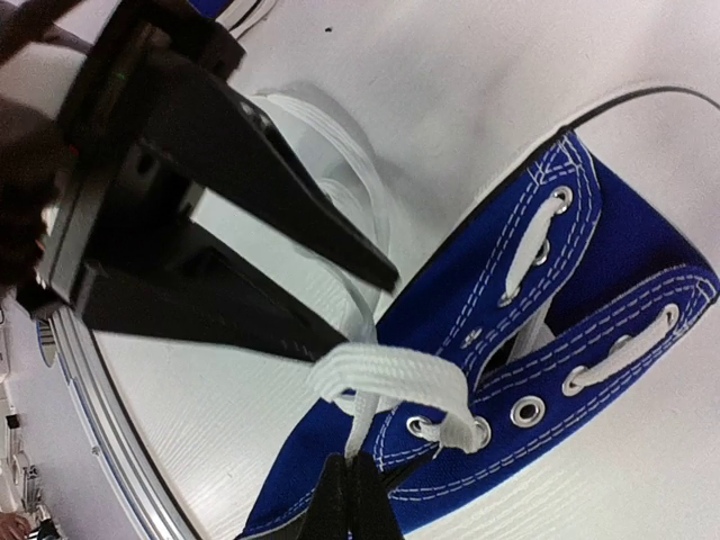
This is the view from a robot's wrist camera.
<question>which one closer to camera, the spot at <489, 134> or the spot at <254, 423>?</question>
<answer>The spot at <489, 134></answer>
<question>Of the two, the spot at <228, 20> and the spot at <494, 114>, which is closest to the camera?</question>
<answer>The spot at <494, 114></answer>
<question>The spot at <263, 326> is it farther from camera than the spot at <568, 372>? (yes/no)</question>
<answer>Yes</answer>
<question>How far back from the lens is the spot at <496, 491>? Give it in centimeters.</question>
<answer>Roughly 14.8 cm</answer>
